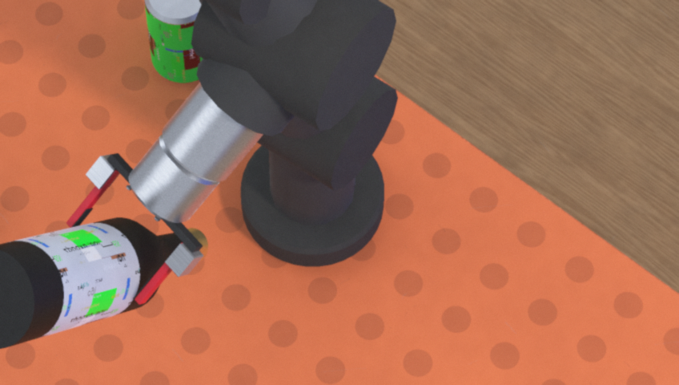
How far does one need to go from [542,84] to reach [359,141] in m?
1.293

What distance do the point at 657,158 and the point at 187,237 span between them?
1588mm

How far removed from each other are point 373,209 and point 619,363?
0.276m

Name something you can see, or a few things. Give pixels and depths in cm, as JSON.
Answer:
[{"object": "bottle", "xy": [78, 276], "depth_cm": 180.7}]

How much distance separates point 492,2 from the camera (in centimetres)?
345.3

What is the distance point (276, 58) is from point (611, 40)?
5.681 ft

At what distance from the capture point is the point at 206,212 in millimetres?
2326

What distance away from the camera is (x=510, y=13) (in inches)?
135.63

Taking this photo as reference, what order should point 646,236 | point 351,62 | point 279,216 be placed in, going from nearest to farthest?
point 351,62 → point 279,216 → point 646,236

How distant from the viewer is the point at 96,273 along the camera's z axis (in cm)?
182.9

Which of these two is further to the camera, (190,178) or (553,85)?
(553,85)

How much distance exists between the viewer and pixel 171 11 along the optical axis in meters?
2.286

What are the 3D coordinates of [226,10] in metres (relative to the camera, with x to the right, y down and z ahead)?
(-0.081, -0.129, 1.698)

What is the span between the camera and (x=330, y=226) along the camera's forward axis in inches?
89.80

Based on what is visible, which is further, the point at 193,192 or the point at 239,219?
the point at 239,219

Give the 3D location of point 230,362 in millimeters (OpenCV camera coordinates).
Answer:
(-103, 160, 2254)

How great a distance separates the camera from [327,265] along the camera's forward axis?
229.6 centimetres

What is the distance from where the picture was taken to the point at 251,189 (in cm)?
229.8
